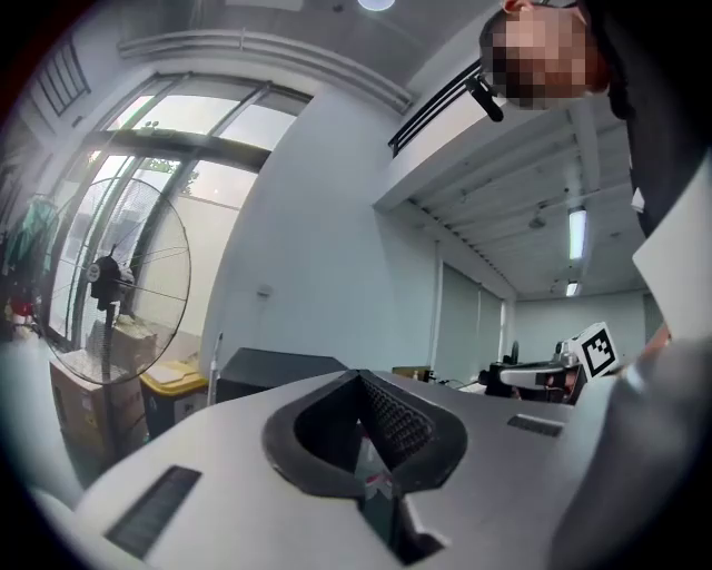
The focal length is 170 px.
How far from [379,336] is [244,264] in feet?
4.474

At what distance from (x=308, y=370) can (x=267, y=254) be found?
0.931 metres

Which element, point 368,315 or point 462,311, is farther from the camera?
point 462,311

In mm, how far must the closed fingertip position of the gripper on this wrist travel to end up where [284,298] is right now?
1271

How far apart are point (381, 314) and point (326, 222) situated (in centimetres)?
103.7

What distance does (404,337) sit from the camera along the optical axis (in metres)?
1.767

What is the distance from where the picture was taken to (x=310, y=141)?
1508mm

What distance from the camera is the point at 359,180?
1733 millimetres

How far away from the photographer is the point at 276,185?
1305 mm

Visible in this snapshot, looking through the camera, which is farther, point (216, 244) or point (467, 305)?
point (467, 305)

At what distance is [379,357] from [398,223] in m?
1.548

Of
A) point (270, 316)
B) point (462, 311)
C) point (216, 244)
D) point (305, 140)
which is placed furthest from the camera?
point (462, 311)

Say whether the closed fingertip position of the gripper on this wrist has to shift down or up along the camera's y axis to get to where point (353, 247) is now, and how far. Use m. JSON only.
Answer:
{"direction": "up", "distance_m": 0.437}

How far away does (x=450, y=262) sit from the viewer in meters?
2.592

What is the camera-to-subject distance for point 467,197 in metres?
1.596

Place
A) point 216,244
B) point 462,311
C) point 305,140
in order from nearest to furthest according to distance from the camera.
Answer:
point 216,244
point 305,140
point 462,311

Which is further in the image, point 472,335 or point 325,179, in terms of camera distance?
point 472,335

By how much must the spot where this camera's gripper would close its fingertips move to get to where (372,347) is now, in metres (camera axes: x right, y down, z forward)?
(0.169, 0.532, 1.451)

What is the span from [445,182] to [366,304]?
1.564 m

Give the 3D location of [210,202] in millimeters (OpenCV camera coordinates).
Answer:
(-1484, -888, 1320)

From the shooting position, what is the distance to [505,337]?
3484 millimetres

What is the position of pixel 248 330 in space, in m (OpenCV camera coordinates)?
(-0.777, 0.316, 1.106)

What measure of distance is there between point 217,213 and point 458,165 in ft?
8.002

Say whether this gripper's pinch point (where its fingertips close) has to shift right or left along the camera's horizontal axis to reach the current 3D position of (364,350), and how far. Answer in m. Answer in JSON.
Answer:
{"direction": "right", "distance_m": 0.091}

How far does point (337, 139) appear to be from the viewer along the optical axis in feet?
5.492

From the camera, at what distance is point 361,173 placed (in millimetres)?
1756

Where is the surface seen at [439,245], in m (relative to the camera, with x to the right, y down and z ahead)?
(1.256, -0.612, 2.254)
